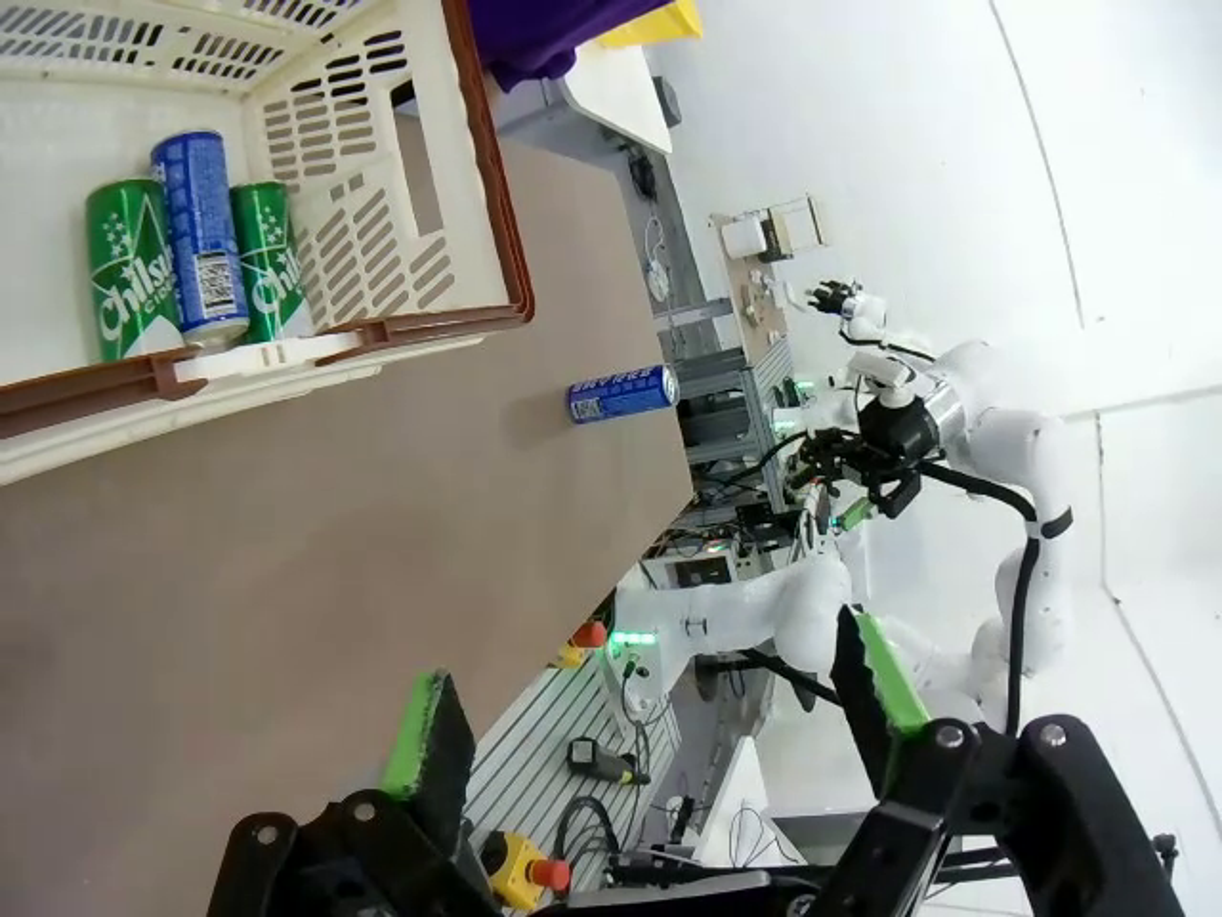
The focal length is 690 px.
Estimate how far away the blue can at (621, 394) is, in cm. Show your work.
Physical size: about 13.4 cm
Edges: (570, 405), (676, 383)
Size in pixels = sqrt((676 - 570)^2 + (405 - 383)^2) = 108 px
Distance from the camera = focal length * physical size / size in pixels = 690 * 13.4 / 108 = 85.6 cm
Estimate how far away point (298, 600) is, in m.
0.446
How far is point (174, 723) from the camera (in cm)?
33.6
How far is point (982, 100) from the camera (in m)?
3.303
